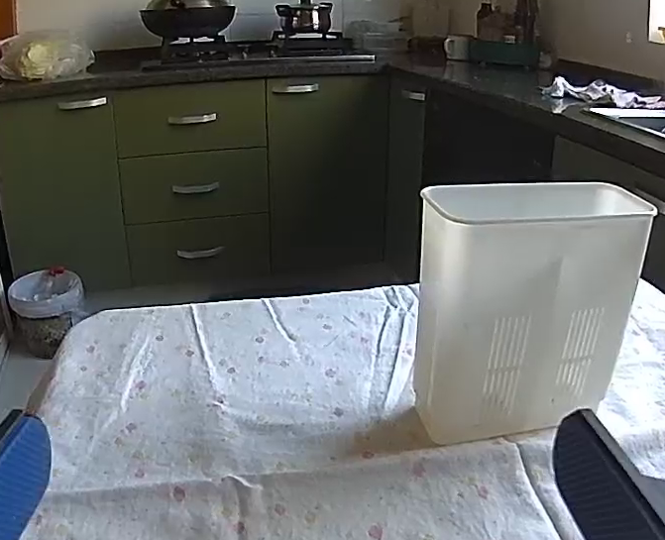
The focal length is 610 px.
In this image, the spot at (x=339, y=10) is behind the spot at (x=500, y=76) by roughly 0.68 m.
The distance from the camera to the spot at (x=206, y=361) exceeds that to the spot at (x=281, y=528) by 0.16 m.
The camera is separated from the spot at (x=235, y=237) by 2.02 m.
